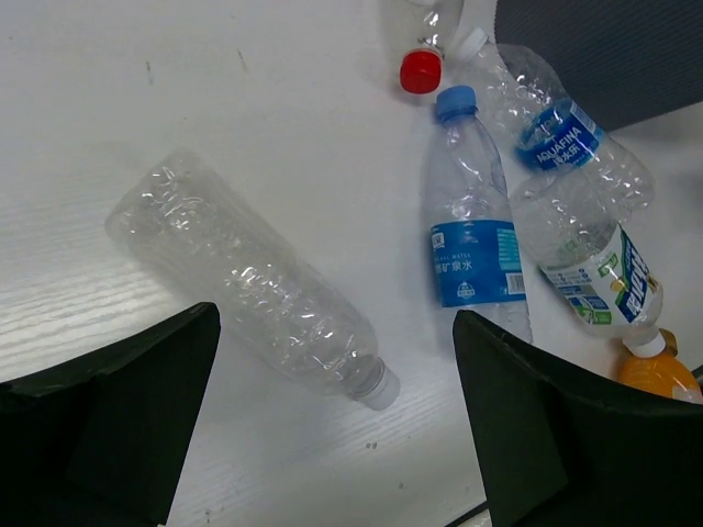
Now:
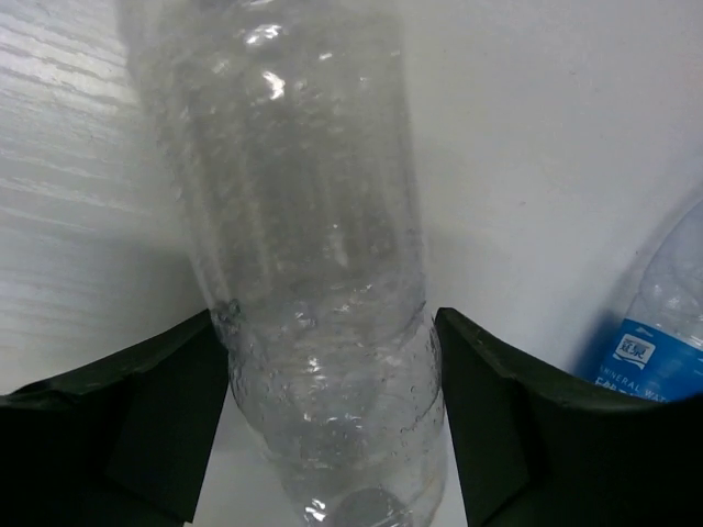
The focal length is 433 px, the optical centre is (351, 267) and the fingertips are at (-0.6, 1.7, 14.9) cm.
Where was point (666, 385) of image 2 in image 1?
[460, 247]
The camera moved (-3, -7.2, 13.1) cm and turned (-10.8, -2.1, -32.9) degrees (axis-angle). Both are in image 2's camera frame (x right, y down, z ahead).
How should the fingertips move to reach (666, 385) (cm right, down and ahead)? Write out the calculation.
In image 1: (460, 247)
Lens distortion: small
Without the rotation = (460, 247) rotated by (10.8, 2.1, 32.9) degrees = (494, 237)
Disparity in x = 494 − 666 = -172 px
Pixels from centre = 494 − 351 = 143 px
Depth = (focal length × move right − pixels from centre × move ahead) / disparity = (433 × (-3) − 143 × 13.1) / (-172) = (-1299 − 1873.3) / (-172) = -3172.3 / (-172) = 18.4 cm
Right of the camera ≈ 13.6 cm
Down from the camera ≈ 5.1 cm
From the fingertips = (right, down, depth) − fingertips = (13.6, 5.1, 18.4) − (-0.6, 1.7, 14.9) = (14.2, 3.4, 3.5) cm
Would the fingertips close on that exact spot? no
